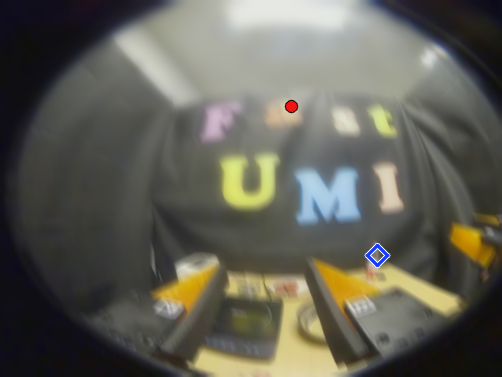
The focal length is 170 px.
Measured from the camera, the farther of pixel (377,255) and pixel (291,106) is pixel (291,106).
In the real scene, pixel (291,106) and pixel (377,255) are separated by 118.5 cm, point to point.
